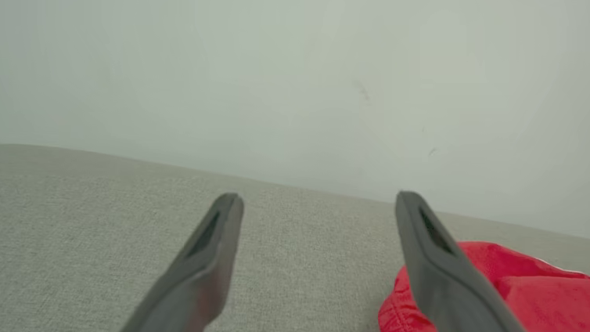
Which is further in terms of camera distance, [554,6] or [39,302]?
[554,6]

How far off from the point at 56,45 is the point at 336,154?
0.46 m

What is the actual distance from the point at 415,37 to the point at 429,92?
9.2 cm

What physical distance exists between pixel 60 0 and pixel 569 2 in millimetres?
743

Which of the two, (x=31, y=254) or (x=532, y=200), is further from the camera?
(x=532, y=200)

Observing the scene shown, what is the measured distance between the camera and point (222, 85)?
1.942 ft

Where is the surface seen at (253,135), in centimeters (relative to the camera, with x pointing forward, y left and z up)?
(62.9, 6.9, 5.1)

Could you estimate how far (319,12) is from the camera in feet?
1.78

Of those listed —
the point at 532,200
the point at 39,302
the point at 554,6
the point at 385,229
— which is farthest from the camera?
the point at 532,200

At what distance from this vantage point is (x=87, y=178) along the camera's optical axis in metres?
0.37

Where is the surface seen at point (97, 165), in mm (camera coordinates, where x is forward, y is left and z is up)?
(394, 201, 1)

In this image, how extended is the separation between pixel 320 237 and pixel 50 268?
198 mm

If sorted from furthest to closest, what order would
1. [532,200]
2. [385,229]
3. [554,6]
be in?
[532,200] > [554,6] > [385,229]

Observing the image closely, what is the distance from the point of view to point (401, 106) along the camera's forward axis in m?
0.61

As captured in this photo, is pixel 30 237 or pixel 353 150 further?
pixel 353 150

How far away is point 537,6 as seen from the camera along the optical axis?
1.756 feet

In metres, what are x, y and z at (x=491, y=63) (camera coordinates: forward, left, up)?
(0.575, -0.305, 0.160)

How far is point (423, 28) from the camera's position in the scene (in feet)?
1.81

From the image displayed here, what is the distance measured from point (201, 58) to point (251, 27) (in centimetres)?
8.9

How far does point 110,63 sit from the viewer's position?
0.58m

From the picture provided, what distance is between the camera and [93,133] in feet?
2.08

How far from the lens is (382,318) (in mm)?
228

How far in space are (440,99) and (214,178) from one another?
0.39 meters
